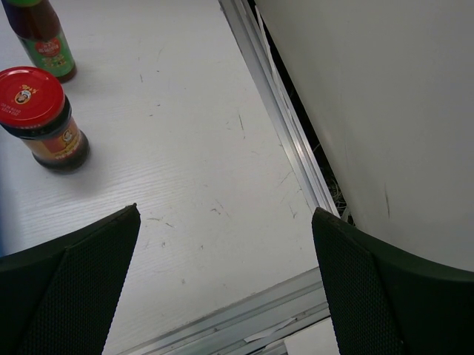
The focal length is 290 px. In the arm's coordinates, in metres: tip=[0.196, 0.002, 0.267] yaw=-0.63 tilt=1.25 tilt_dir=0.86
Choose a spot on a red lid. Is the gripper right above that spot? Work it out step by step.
Red lid: at (32, 94)
Going straight down, the gripper lands at: (184, 259)
Gap right in the picture ≈ -0.164 m
Gap up in the picture ≈ 0.135 m
Picture right, in the arm's axes = (cos(yaw), sin(yaw)) = (cos(-0.63), sin(-0.63)) = (0.808, -0.589)
Picture up, in the arm's axes = (-sin(yaw), cos(yaw)) = (0.589, 0.808)
Move = gap right × picture right + gap up × picture up = -0.164 × (0.808, -0.589) + 0.135 × (0.589, 0.808) = (-0.053, 0.206) m
New position = tip + move = (0.196, 0.002) + (-0.053, 0.206) = (0.143, 0.208) m
Distance to move = √((-0.053)² + 0.206²) = 0.213 m
Lined up (within 0.02 m)? 0.213 ≥ 0.02, so no
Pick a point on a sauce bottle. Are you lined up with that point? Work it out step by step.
Sauce bottle: at (33, 20)
Going straight down, the gripper lands at: (184, 259)
Gap right in the picture ≈ -0.197 m
Gap up in the picture ≈ 0.248 m
Picture right, in the arm's axes = (cos(yaw), sin(yaw)) = (cos(-0.63), sin(-0.63)) = (0.808, -0.589)
Picture up, in the arm's axes = (-sin(yaw), cos(yaw)) = (0.589, 0.808)
Move = gap right × picture right + gap up × picture up = -0.197 × (0.808, -0.589) + 0.248 × (0.589, 0.808) = (-0.013, 0.316) m
New position = tip + move = (0.196, 0.002) + (-0.013, 0.316) = (0.183, 0.318) m
Distance to move = √((-0.013)² + 0.316²) = 0.316 m
Lined up (within 0.02 m)? 0.316 ≥ 0.02, so no
